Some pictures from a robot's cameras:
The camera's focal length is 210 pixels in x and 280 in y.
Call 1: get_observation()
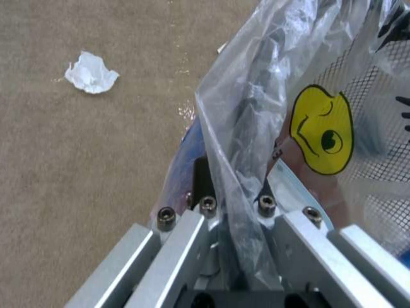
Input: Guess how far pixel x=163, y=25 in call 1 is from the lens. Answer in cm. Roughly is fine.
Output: The distance between the lens and pixel x=163, y=25 in call 1 is 63 centimeters.
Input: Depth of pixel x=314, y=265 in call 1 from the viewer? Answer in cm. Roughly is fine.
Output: Pixel x=314, y=265 in call 1 has a depth from the camera of 7 centimeters.
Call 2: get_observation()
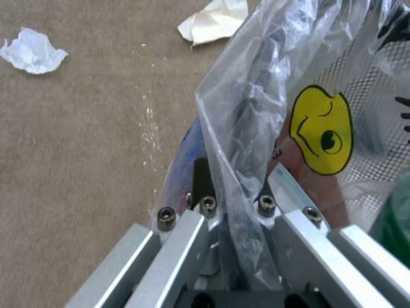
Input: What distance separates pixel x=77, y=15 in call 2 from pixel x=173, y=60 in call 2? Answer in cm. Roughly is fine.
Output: Taking depth into account, pixel x=77, y=15 in call 2 and pixel x=173, y=60 in call 2 are 26 centimeters apart.
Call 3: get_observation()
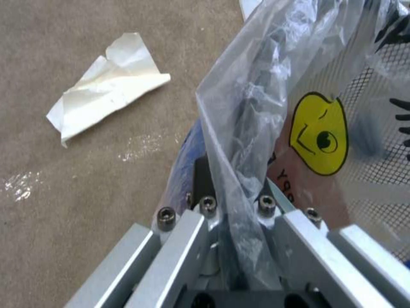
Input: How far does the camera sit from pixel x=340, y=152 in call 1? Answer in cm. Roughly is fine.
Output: In camera coordinates, pixel x=340, y=152 in call 1 has a depth of 19 centimeters.
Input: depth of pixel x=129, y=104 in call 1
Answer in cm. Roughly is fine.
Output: The distance from the camera to pixel x=129, y=104 in call 1 is 51 centimeters.
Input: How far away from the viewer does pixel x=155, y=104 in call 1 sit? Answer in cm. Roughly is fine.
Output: Pixel x=155, y=104 in call 1 is at a depth of 53 centimeters.
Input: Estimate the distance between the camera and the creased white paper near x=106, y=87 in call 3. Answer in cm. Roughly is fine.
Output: Measured from the camera, the creased white paper near x=106, y=87 in call 3 is 45 centimeters away.
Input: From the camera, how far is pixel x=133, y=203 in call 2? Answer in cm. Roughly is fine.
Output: Relative to the camera, pixel x=133, y=203 in call 2 sits at a depth of 42 centimeters.
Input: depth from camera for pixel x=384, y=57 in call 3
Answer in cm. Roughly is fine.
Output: From where the picture was taken, pixel x=384, y=57 in call 3 is about 14 centimeters away.
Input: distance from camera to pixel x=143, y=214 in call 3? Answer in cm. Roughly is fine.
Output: From the lens, pixel x=143, y=214 in call 3 is about 41 centimeters away.
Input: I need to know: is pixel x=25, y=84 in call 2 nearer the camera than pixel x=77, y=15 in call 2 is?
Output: yep
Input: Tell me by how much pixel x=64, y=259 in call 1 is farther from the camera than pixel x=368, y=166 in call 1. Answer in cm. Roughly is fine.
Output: Measured from the camera, pixel x=64, y=259 in call 1 sits behind pixel x=368, y=166 in call 1 by 18 centimeters.
